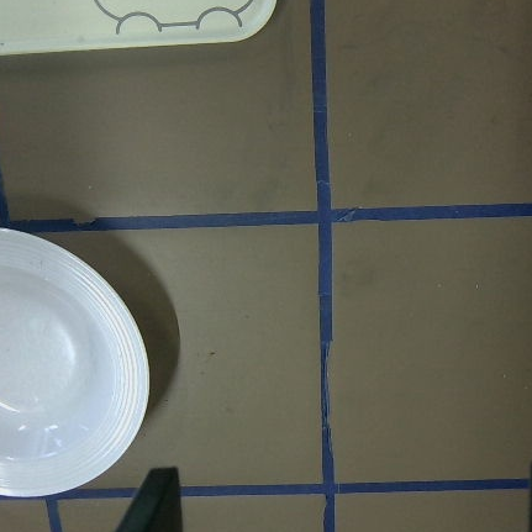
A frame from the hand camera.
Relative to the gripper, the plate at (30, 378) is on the left.
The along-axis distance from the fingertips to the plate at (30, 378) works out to 299 millimeters.
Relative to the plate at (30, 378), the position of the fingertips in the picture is lower.
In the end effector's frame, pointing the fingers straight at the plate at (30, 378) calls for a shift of 239 millimeters left and 57 millimeters down.
